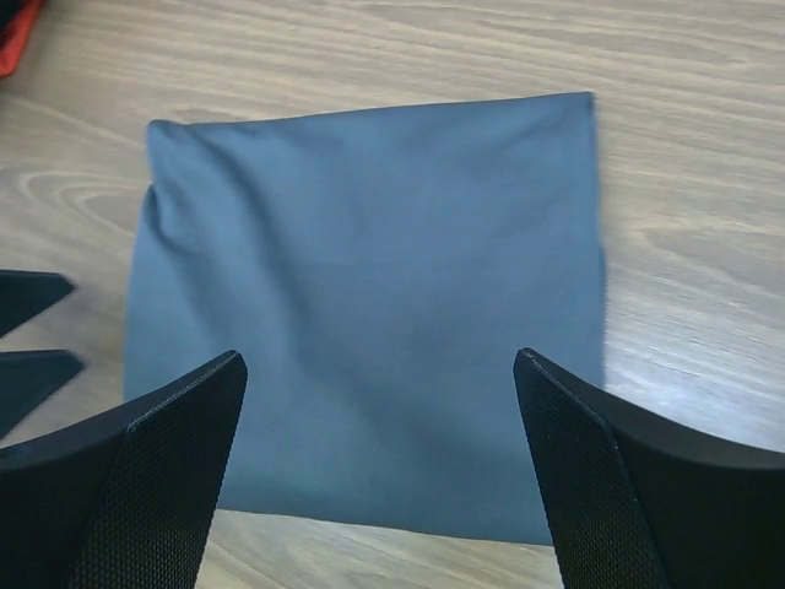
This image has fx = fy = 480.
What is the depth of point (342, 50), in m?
0.294
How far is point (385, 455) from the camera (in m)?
0.243
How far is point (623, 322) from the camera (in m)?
0.233
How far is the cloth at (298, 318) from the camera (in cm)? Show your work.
Physical size ≈ 26.5 cm
Endpoints: (126, 318), (602, 318)
Apparent size = 602 - 126 = 476 px
Depth = focal length * physical size / apparent size = 480 * 26.5 / 476 = 26.7 cm
